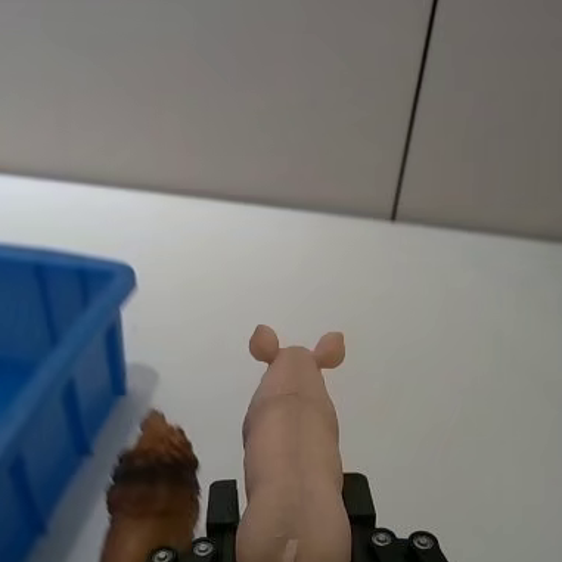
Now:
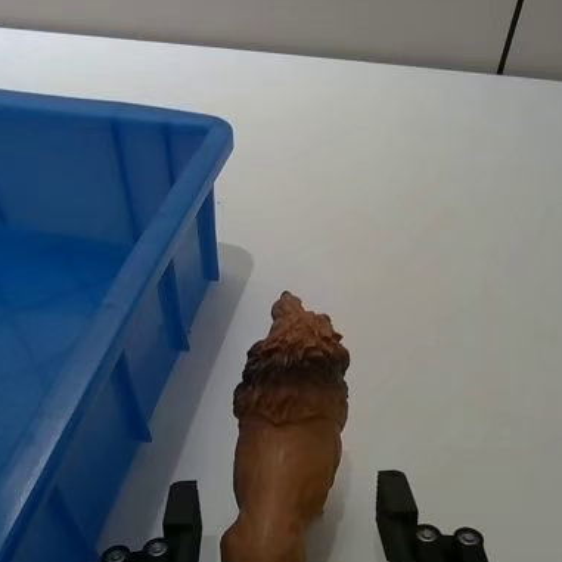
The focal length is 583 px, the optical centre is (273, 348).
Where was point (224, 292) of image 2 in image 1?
[130, 405]
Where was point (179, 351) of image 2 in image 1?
[82, 456]
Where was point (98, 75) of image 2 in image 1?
[43, 216]
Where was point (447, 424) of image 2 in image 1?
hidden
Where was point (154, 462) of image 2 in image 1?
[49, 554]
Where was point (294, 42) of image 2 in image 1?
[216, 191]
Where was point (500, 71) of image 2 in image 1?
[394, 218]
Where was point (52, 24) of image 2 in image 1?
[8, 170]
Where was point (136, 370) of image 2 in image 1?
[35, 471]
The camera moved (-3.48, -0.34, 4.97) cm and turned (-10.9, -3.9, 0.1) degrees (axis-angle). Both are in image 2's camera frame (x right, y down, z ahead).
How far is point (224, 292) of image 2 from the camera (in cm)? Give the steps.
Same point in image 1: (130, 405)
Lens distortion: small
With the camera's turn undone = (130, 405) rotated by (10.9, 3.9, -0.1) degrees = (172, 294)
Parallax in x = 172 - 224 = -52 px
Pixels from centre = 172 - 273 = -101 px
Depth = (focal length * move right - pixels from centre * move ahead) / parallax = (583 * (-3.48) - (-101) * 4.97) / (-52) = (-2028.84 - (-501.97)) / (-52) = -1526.87 / (-52) = 29.4 cm
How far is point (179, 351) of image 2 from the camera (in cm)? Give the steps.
Same point in image 1: (82, 456)
Lens distortion: small
With the camera's turn undone = (82, 456) rotated by (10.9, 3.9, -0.1) degrees = (128, 343)
Parallax in x = 128 - 179 = -51 px
Pixels from centre = 128 - 273 = -145 px
Depth = (focal length * move right - pixels from centre * move ahead) / parallax = (583 * (-3.48) - (-145) * 4.97) / (-51) = (-2028.84 - (-720.65)) / (-51) = -1308.19 / (-51) = 25.7 cm
